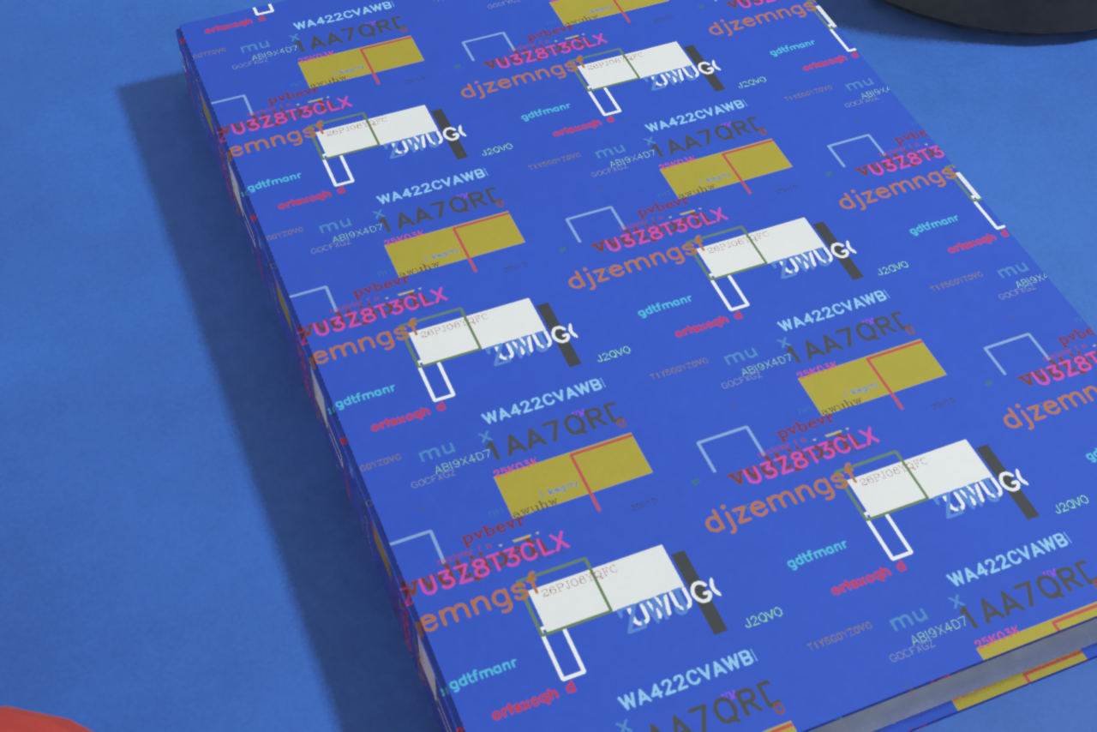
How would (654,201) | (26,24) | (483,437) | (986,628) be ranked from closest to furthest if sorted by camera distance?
(986,628)
(483,437)
(654,201)
(26,24)

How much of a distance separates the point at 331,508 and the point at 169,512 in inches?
1.10

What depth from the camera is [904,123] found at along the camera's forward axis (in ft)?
0.983

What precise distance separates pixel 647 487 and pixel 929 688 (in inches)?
2.10

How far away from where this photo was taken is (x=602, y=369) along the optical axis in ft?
0.845

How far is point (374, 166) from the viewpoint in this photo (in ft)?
0.946

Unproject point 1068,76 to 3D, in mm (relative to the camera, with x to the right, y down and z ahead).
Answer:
(117, -65, 337)

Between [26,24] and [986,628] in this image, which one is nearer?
[986,628]

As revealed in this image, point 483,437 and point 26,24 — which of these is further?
point 26,24

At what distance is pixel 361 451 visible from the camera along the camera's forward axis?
0.245 metres

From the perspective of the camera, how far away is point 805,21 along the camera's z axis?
0.320 m

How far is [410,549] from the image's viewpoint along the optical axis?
0.234 m

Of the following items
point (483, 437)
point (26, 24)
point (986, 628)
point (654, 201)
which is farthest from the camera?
point (26, 24)

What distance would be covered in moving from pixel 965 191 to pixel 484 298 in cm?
9.6

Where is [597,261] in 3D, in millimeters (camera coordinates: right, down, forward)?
(9, -19, 274)

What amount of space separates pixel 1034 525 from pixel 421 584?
3.85 inches

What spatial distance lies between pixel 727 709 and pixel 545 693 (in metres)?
0.027

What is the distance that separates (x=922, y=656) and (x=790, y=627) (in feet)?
0.065

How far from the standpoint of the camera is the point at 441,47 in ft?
1.023

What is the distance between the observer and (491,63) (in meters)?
0.309

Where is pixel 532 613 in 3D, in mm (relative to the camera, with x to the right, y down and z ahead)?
(-2, 38, 227)

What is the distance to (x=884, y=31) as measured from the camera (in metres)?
0.346

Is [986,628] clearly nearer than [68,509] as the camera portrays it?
Yes
